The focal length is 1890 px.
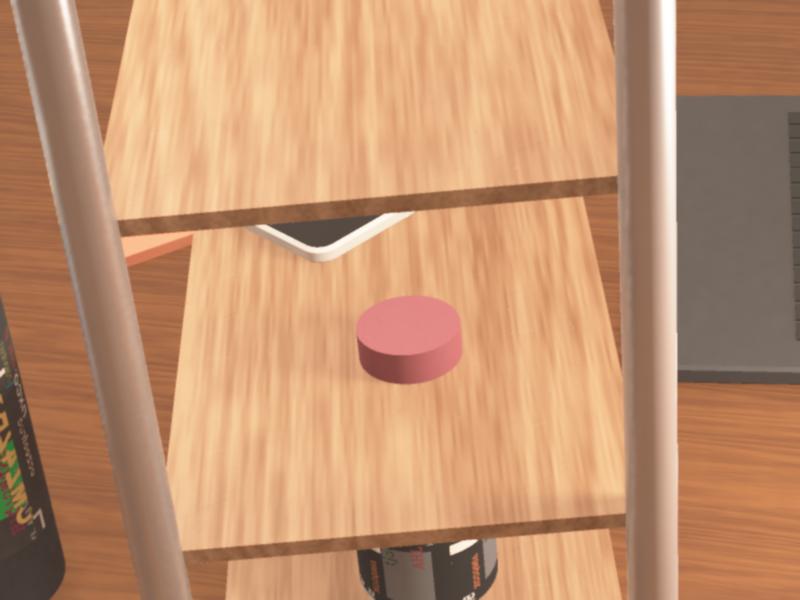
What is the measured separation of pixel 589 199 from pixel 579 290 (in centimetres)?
37.3

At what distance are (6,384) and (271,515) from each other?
0.20 m

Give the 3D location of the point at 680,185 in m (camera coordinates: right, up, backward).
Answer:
(0.178, 0.073, -1.201)

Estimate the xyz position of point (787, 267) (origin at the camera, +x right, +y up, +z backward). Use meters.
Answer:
(0.228, 0.019, -1.113)

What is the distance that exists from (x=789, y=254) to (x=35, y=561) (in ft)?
1.58

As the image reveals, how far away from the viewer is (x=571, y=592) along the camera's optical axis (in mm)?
906

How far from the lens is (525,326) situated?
2.732 ft

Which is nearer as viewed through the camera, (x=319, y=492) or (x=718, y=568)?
(x=319, y=492)

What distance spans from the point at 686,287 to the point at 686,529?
20.1 cm

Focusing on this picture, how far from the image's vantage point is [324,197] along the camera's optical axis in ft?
2.12

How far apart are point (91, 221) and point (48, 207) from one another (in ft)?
2.13

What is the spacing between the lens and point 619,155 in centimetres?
63.3

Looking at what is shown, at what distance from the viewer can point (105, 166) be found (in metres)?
0.63

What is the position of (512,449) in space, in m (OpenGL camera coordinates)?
(0.045, -0.060, -0.762)

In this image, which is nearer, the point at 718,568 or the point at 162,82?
the point at 162,82

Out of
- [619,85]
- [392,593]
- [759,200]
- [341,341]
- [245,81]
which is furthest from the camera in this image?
[759,200]

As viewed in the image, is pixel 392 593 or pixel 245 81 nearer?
pixel 245 81

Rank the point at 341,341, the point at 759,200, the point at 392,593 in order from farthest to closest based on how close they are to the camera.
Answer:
1. the point at 759,200
2. the point at 392,593
3. the point at 341,341

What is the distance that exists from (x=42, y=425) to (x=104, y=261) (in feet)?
1.45

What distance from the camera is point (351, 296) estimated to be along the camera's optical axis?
34.04 inches

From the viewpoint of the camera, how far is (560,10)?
0.75 meters

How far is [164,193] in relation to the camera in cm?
65.7

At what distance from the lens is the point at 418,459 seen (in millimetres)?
762
